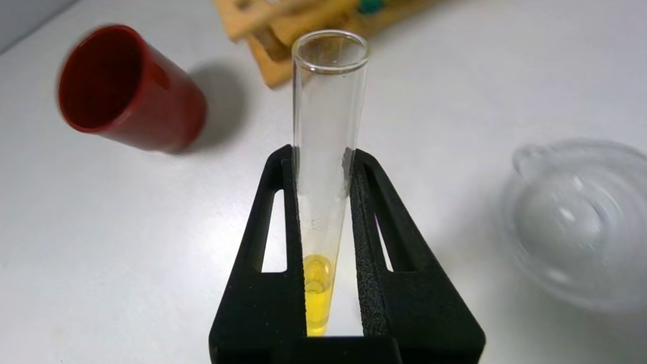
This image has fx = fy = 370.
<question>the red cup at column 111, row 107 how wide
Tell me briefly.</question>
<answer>About 73 mm, judging by the image.</answer>
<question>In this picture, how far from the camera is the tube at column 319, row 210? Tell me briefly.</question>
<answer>127 mm or so.</answer>
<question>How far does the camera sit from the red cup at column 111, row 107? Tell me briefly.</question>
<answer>308 mm or so.</answer>
